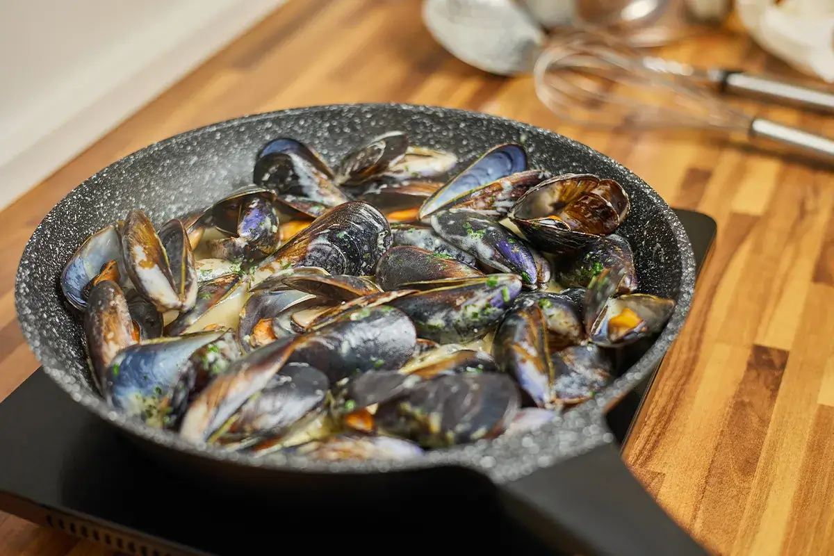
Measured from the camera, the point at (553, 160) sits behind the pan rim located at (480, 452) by 220 mm.
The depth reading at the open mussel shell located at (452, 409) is 474 mm.
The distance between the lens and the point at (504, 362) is 521 mm.
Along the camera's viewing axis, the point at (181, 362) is 516 mm out.
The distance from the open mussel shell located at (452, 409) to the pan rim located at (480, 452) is 26 mm.
